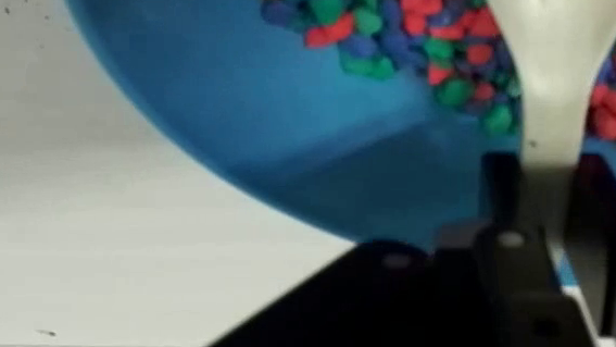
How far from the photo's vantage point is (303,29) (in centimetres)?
15.6

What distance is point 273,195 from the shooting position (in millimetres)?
161

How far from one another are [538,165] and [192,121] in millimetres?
66

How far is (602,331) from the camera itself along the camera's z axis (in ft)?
0.449

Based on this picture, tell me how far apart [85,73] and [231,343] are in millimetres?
173

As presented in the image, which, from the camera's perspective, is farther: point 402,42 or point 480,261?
point 402,42

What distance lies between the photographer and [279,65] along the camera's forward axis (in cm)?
15.8

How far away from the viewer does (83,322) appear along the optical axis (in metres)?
0.516

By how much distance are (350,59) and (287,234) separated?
0.193m

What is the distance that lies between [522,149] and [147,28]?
74mm

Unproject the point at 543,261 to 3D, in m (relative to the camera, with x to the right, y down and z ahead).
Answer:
(0.036, 0.014, 0.120)

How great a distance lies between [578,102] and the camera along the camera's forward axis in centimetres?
14.4

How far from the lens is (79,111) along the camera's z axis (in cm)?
27.9

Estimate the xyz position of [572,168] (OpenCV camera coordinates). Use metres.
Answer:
(0.052, -0.001, 0.152)

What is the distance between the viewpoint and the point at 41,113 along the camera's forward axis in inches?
11.19

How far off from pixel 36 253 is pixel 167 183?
0.126 meters

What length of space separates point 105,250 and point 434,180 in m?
0.255

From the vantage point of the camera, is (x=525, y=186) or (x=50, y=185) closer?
(x=525, y=186)

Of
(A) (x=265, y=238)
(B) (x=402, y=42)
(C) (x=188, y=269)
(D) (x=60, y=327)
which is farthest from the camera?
(D) (x=60, y=327)

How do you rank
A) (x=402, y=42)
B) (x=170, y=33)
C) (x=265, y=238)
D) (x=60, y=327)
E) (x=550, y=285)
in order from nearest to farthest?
(x=550, y=285), (x=170, y=33), (x=402, y=42), (x=265, y=238), (x=60, y=327)

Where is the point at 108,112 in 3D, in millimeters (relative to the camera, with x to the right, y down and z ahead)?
(-66, -21, 276)

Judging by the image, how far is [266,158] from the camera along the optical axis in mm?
159

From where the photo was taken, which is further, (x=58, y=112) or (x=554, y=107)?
(x=58, y=112)
